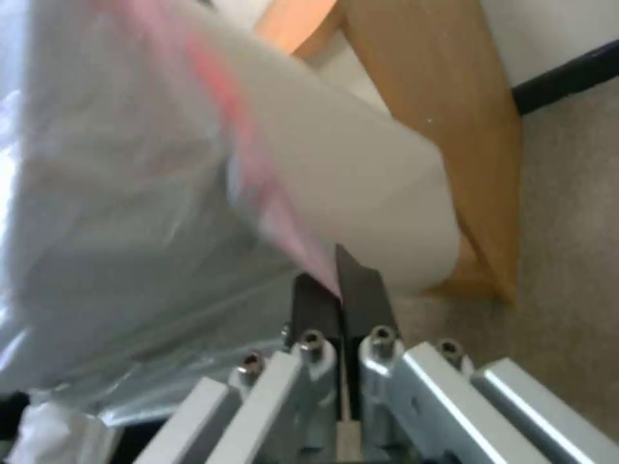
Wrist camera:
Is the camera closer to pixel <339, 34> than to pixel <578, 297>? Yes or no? Yes
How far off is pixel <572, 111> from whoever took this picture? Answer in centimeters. 57.6
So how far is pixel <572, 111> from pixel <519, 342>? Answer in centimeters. 35.3
